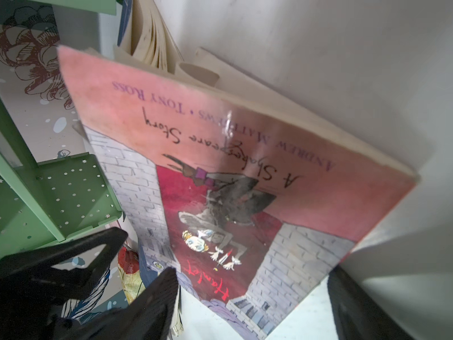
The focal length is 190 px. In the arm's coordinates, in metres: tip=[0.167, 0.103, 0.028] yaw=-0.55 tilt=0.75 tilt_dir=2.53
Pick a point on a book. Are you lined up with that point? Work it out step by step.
Book: pixel (252, 193)
Spot straight below the gripper: (270, 260)
Error right in the picture ≈ -0.005 m
Error up in the picture ≈ 0.041 m
Picture right, in the arm's axes = (cos(yaw), sin(yaw)) = (cos(-0.55), sin(-0.55)) = (0.853, -0.523)
Picture up, in the arm's axes = (-sin(yaw), cos(yaw)) = (0.523, 0.853)
Move = error right × picture right + error up × picture up = -0.005 × (0.853, -0.523) + 0.041 × (0.523, 0.853) = (0.017, 0.038) m
New position = tip + move = (0.167, 0.103) + (0.017, 0.038) = (0.184, 0.141) m
Distance to move = √(0.017² + 0.038²) = 0.042 m
Lined up (within 0.02 m)? 0.042 ≥ 0.02, so no
